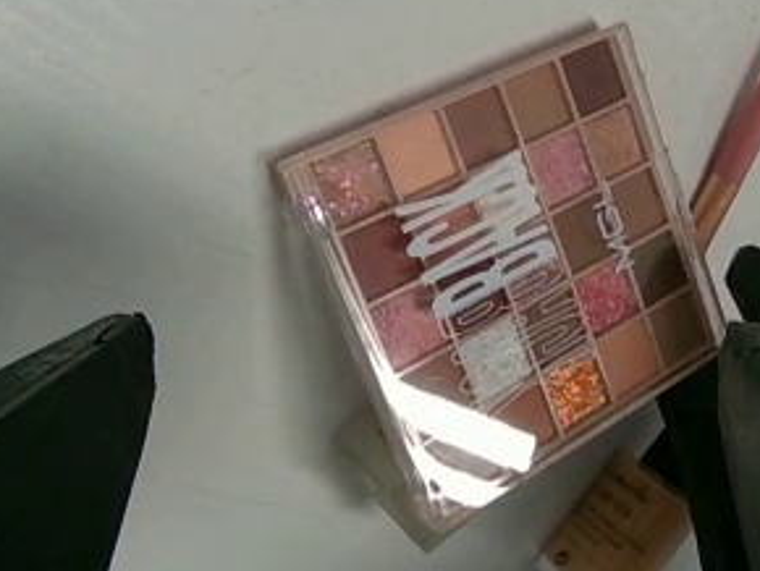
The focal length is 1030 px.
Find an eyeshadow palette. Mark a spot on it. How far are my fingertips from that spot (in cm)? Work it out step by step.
Where the fingertips would meet: at (430, 340), depth ~ 14.9 cm
Eyeshadow palette: at (501, 229), depth ~ 26.9 cm
Forward = object depth - fingertip depth = 26.9 - 14.9 = 12.0 cm
Right of the fingertips ~ 1.4 cm
Down from the fingertips ~ -1.6 cm
Distance = sqrt(forward**2 + right**2 + down**2) = sqrt(12.0**2 + 1.4**2 + (-1.6)**2) = 12.2 cm
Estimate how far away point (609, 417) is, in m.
0.285
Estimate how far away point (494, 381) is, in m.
0.270
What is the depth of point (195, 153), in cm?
23.4
